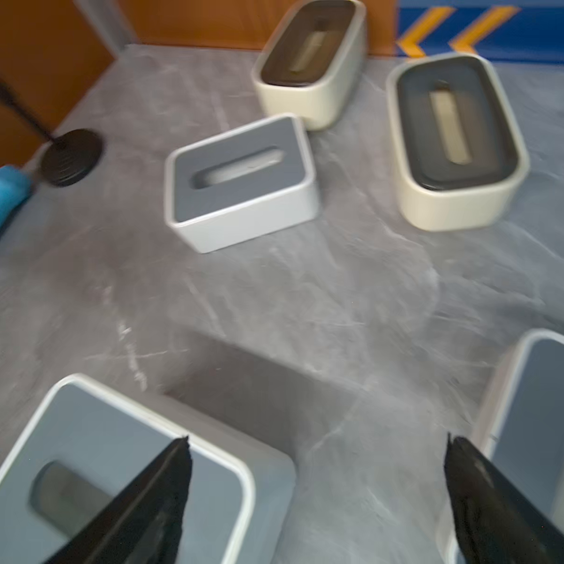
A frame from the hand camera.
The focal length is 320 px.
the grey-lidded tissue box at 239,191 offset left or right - 96 mm to the left
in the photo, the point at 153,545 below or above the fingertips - below
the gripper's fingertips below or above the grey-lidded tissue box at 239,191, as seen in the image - below
